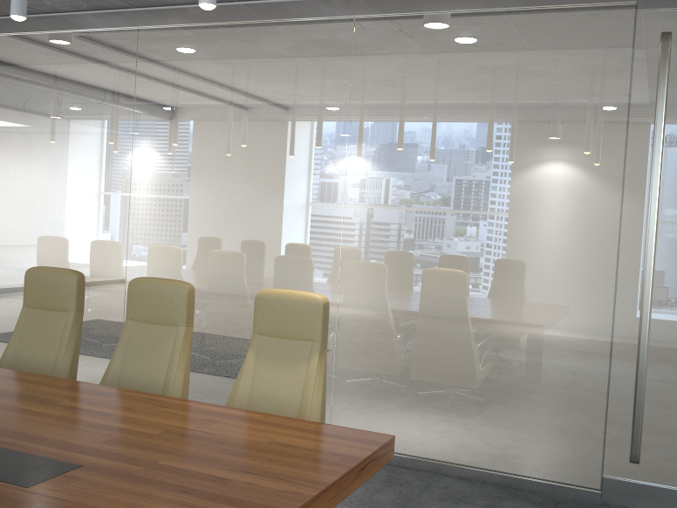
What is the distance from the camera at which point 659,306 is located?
511cm

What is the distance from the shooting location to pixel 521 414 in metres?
5.43

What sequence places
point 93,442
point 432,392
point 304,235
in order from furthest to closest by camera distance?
point 304,235 > point 432,392 > point 93,442

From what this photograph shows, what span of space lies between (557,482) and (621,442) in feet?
1.70

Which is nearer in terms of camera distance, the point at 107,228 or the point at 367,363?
the point at 367,363

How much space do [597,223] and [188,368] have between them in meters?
2.85

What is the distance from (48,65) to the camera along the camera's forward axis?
275 inches

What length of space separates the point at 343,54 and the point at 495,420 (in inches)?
115

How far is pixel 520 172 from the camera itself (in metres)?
5.40

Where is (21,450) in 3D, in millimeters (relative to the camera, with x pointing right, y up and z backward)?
(-1162, -721, -2830)

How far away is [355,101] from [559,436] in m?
2.83

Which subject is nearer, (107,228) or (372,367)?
(372,367)

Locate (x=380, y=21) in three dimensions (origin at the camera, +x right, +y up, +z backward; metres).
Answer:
(0.32, 1.74, -5.77)

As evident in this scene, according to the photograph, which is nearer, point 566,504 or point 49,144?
point 566,504

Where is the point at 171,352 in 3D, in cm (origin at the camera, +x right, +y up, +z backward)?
(-95, -56, -438)

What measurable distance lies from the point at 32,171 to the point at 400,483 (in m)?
4.34

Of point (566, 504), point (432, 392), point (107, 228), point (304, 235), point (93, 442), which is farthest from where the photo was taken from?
point (107, 228)

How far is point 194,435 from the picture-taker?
3.16 metres

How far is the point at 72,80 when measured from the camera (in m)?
6.89

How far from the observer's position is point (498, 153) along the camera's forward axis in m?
5.46

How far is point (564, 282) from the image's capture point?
209 inches

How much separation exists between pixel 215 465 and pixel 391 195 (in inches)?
130

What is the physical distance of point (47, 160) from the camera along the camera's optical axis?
23.0 feet
